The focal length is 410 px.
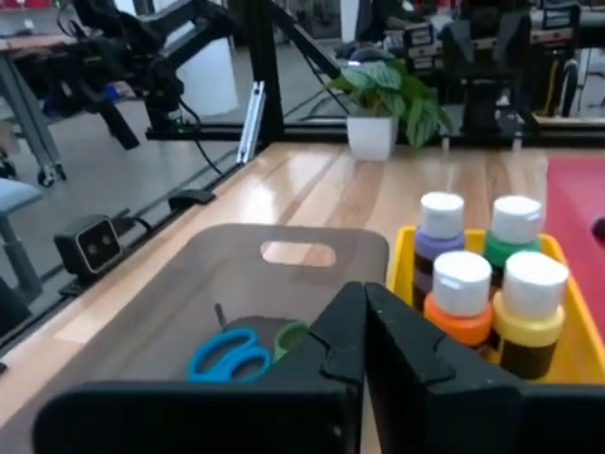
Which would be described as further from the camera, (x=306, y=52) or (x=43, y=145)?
(x=43, y=145)

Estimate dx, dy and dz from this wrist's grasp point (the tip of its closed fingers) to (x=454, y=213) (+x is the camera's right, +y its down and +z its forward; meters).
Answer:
(0.079, -0.027, 0.144)

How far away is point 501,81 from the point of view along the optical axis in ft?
1.964

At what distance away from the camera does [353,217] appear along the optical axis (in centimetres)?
47.5

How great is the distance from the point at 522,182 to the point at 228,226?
0.400 metres

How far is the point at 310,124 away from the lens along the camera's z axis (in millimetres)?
799

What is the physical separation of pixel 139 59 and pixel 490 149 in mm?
630

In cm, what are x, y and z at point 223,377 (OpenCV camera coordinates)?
(-5.0, 9.7, 26.7)

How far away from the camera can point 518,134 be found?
2.012 feet

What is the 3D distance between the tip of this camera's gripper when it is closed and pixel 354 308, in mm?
23

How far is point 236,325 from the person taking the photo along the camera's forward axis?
32.5 cm

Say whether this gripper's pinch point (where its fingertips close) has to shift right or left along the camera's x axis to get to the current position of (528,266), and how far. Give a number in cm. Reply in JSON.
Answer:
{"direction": "right", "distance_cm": 9.2}

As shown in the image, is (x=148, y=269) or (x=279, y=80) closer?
(x=148, y=269)

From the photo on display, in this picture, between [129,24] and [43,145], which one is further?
[43,145]

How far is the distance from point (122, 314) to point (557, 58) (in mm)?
516

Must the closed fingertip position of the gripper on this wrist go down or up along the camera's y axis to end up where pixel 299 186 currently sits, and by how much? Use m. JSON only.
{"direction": "up", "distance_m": 0.076}

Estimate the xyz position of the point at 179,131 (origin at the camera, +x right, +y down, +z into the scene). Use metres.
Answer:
(-0.247, -0.192, 0.843)

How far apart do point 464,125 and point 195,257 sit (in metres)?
0.514

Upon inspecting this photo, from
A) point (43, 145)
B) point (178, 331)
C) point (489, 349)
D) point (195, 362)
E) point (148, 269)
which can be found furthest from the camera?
point (43, 145)

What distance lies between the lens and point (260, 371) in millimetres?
275

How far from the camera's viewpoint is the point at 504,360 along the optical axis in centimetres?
20.4

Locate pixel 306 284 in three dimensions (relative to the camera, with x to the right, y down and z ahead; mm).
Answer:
(4, 43, 310)

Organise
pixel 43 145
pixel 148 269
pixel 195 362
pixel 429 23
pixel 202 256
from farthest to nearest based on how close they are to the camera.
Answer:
pixel 43 145 → pixel 429 23 → pixel 148 269 → pixel 202 256 → pixel 195 362

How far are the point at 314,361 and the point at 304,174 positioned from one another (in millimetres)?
555

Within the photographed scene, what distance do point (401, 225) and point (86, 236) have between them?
315mm

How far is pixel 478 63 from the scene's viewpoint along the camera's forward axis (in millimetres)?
464

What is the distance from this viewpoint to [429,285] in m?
0.276
